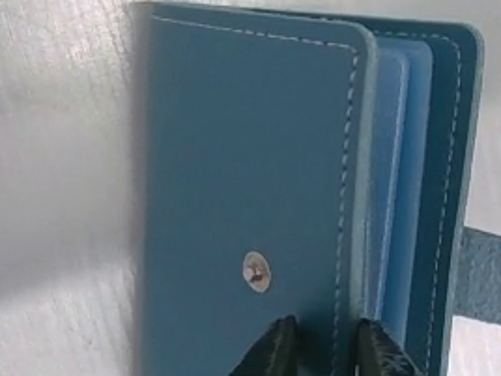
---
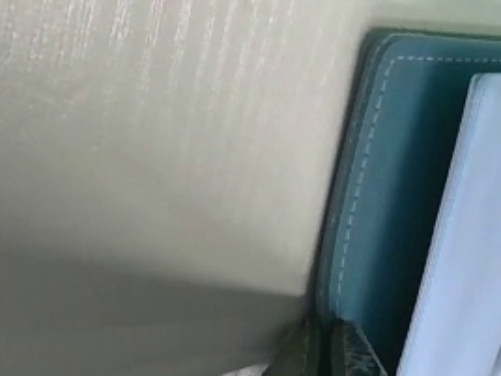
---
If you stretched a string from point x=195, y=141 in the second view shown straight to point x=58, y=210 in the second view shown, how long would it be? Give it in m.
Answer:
0.023 meters
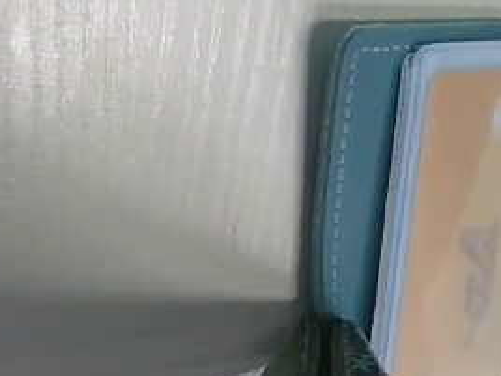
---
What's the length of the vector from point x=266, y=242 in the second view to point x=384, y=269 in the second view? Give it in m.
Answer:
0.035 meters
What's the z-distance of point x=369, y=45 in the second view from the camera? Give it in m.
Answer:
0.129 meters
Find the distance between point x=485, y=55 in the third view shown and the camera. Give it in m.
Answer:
0.151 meters
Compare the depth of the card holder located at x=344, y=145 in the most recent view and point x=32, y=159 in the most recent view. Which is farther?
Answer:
the card holder located at x=344, y=145 in the most recent view
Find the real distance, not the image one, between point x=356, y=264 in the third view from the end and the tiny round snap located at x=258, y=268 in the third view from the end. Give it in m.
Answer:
0.026 meters
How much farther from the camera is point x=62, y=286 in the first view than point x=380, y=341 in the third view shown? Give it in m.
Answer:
0.035 meters
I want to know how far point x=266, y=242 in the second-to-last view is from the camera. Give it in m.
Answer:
0.131 meters
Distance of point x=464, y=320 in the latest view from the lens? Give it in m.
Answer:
0.175 meters
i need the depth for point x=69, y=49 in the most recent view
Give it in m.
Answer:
0.109 meters
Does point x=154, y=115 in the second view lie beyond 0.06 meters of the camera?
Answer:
yes
